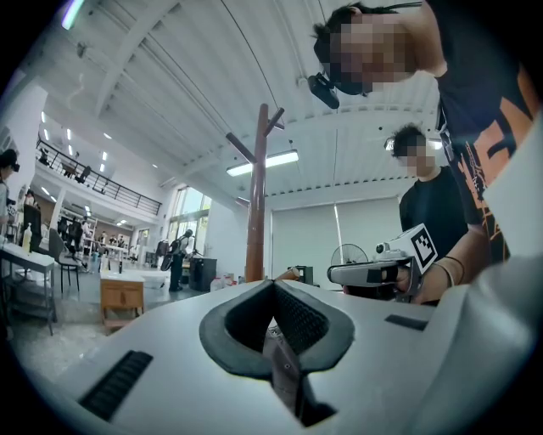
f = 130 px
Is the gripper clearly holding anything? No, I can't clearly see any object held between the gripper's dark fingers.
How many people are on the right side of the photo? There are two people on the right side.
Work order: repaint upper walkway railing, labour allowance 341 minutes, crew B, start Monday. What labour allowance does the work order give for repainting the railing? 341 minutes
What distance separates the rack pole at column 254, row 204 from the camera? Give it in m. Around 0.26 meters.
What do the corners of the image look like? The corners are dark, as is common with a wide fisheye lens.
